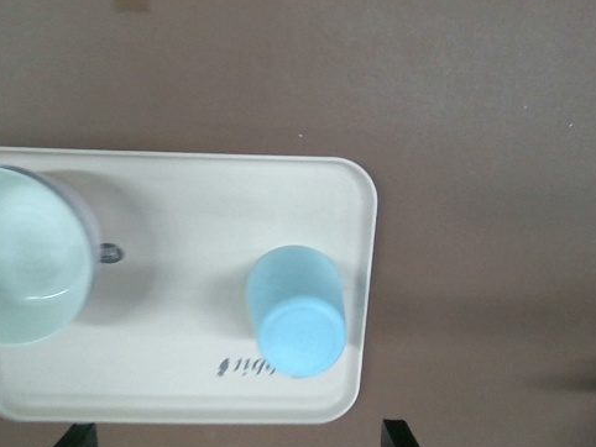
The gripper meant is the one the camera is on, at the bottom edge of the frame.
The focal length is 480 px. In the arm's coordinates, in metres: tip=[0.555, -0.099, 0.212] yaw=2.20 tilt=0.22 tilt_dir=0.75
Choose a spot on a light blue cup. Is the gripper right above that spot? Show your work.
Light blue cup: at (294, 287)
Where the gripper would land: (250, 249)
Gap right in the picture ≈ 0.029 m
Gap up in the picture ≈ -0.005 m
Picture right, in the arm's axes = (cos(yaw), sin(yaw)) = (cos(2.20), sin(2.20)) = (-0.589, 0.808)
Picture up, in the arm's axes = (-sin(yaw), cos(yaw)) = (-0.808, -0.589)
Move = gap right × picture right + gap up × picture up = 0.029 × (-0.589, 0.808) + (-0.005) × (-0.808, -0.589) = (-0.013, 0.026) m
Goal = tip + move = (0.555, -0.099) + (-0.013, 0.026) = (0.542, -0.073) m
Length of the move = √((-0.013)² + 0.026²) = 0.029 m
Lined up (within 0.02 m)? 0.029 ≥ 0.02, so no
